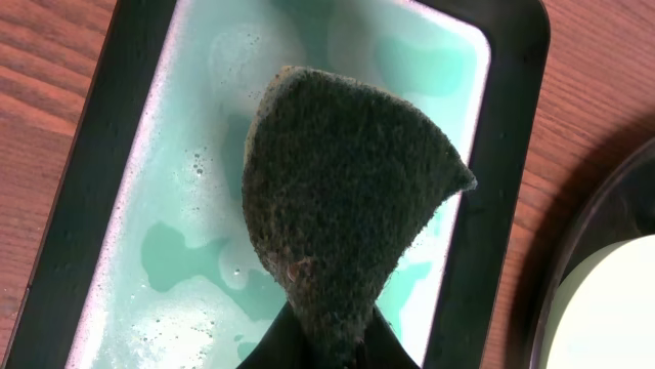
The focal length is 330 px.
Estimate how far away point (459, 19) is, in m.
0.191
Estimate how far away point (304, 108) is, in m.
0.073
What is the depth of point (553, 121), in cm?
21.7
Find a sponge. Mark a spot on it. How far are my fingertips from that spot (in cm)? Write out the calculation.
Where the fingertips would meet: at (326, 303), depth ≈ 9.5 cm
Sponge: at (355, 168), depth ≈ 7.2 cm
Forward = object depth - fingertip depth = 7.2 - 9.5 = -2.3 cm
Right of the fingertips ≈ 0.6 cm
Down from the fingertips ≈ -3.7 cm
Distance = sqrt(forward^2 + right^2 + down^2) = sqrt((-2.3)^2 + 0.6^2 + (-3.7)^2) = 4.4 cm
